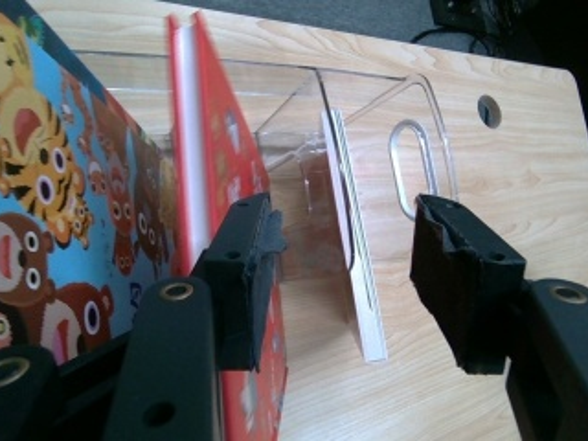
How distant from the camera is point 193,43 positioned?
126mm

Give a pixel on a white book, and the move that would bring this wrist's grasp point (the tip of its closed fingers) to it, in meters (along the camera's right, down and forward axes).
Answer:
[355,248], offset (0.029, 0.017, 0.158)

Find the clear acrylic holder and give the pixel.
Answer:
[375, 118]

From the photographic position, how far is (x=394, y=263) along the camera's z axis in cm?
43.5

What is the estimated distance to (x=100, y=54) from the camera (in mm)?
215

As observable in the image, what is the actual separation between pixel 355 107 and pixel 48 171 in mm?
281

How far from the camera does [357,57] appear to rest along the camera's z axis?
0.461 m

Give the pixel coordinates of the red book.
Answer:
(223, 184)

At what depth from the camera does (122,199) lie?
0.619 feet

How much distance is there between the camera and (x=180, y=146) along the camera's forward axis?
10.2cm

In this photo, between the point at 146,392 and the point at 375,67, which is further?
the point at 375,67

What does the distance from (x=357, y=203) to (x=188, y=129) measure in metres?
0.178

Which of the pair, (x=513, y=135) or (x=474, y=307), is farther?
(x=513, y=135)

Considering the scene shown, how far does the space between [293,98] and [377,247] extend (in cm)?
19.5

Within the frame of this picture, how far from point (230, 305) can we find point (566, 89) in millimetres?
785

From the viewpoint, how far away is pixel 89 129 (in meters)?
0.160

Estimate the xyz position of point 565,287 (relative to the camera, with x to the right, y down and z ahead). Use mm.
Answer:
(49, 12, 70)

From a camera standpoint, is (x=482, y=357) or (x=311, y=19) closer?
(x=482, y=357)

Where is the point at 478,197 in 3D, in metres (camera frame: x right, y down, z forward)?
(0.242, -0.030, 0.515)

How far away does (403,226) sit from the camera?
449 mm
